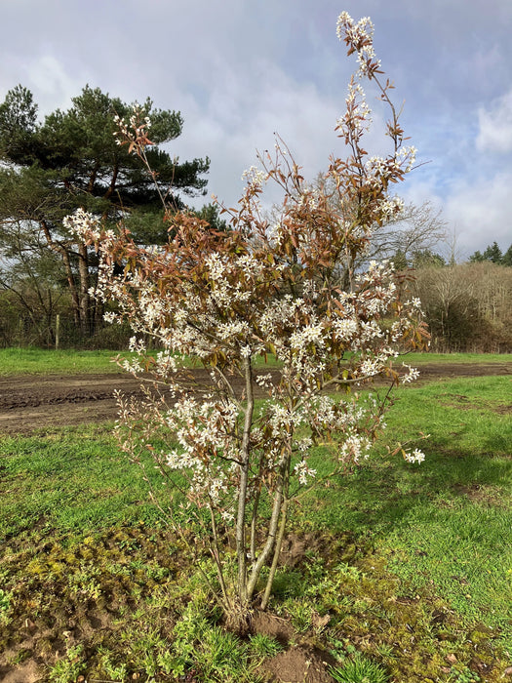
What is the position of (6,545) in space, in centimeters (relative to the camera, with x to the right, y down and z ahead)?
(-197, 161, 323)

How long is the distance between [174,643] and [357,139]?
3.06 m

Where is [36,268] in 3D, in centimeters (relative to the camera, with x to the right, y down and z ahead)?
(-911, -302, 1703)

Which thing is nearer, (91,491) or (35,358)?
(91,491)

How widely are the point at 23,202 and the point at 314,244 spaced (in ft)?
59.3

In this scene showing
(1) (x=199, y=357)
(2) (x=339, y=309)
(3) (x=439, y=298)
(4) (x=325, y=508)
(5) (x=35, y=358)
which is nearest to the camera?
(2) (x=339, y=309)

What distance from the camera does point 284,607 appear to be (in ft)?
8.61

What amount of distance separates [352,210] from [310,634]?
8.34 ft

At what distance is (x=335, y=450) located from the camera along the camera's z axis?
2496mm

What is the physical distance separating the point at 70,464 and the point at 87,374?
743 cm

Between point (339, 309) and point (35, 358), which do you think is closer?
point (339, 309)

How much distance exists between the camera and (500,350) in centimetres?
3044

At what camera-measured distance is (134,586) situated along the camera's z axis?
2.80m

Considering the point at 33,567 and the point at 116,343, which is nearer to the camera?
the point at 33,567

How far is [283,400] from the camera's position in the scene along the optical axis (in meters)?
2.52

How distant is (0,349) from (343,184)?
54.2 ft

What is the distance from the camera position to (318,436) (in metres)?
2.47

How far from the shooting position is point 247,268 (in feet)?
7.39

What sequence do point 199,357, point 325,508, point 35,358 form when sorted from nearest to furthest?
point 199,357 → point 325,508 → point 35,358

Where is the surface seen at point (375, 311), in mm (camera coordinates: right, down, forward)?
(689, -171, 2355)

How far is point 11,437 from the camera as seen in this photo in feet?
19.3

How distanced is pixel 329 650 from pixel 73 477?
131 inches

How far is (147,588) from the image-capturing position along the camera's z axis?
2787mm
